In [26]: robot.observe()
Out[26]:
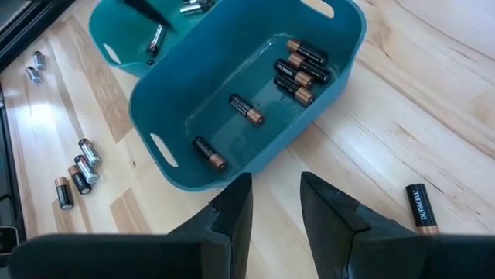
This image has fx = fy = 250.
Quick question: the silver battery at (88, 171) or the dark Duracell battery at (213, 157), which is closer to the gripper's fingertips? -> the dark Duracell battery
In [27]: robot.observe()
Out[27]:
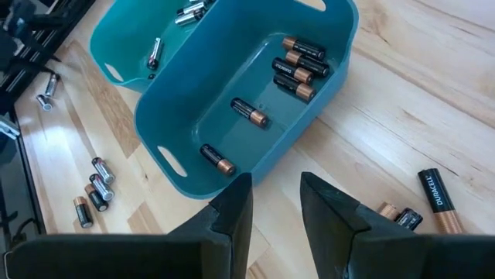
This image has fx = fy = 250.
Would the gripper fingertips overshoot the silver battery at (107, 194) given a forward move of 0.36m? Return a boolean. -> true
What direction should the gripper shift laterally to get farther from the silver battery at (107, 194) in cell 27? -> right
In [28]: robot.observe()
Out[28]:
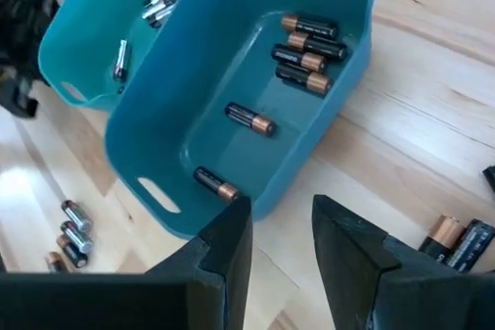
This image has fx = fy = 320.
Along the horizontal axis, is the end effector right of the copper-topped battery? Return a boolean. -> true
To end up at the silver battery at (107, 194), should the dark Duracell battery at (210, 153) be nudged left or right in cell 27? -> left
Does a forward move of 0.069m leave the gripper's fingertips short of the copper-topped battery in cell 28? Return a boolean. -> true
